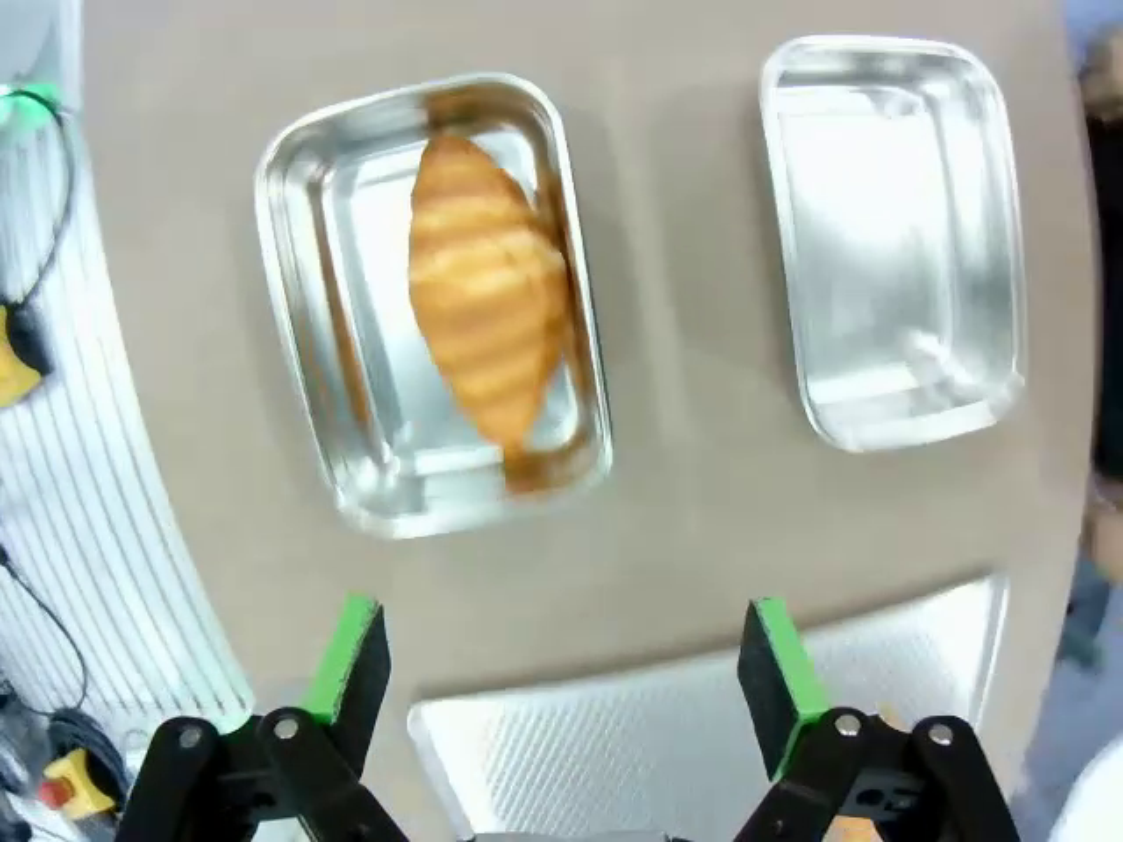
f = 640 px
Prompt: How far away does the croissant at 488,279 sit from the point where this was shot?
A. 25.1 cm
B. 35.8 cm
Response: A

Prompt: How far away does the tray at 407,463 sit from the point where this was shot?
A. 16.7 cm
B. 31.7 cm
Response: B

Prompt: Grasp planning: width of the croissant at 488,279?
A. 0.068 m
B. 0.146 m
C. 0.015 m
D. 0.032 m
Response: A

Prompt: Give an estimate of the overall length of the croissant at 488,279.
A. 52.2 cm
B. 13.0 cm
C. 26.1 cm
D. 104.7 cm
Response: B

